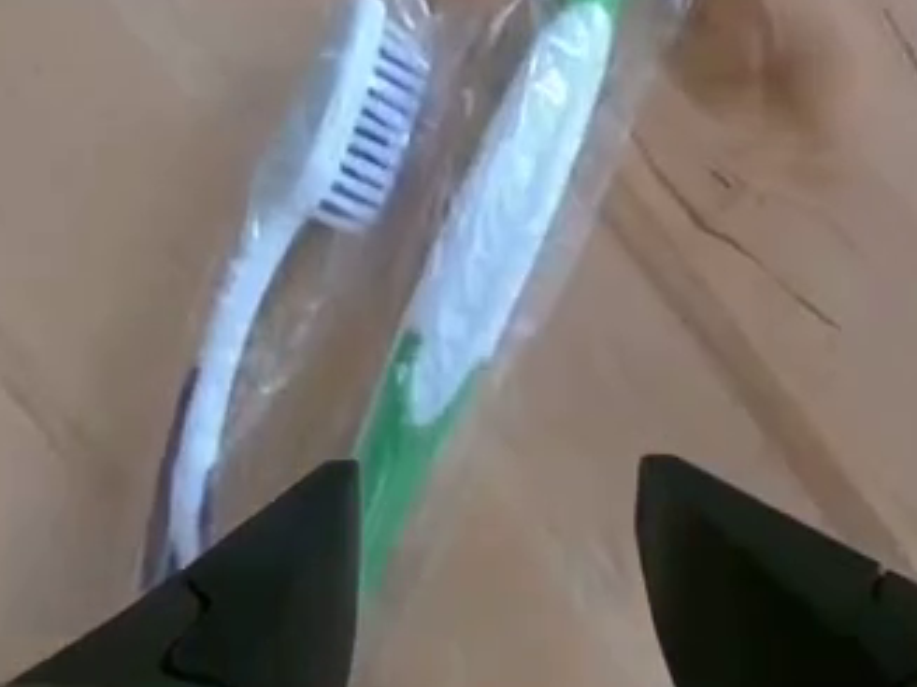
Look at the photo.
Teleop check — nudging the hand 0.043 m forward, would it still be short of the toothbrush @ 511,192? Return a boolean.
false
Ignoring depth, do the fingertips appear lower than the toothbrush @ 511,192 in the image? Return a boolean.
true
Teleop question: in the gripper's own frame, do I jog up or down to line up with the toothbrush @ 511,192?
up
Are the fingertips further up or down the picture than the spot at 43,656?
up
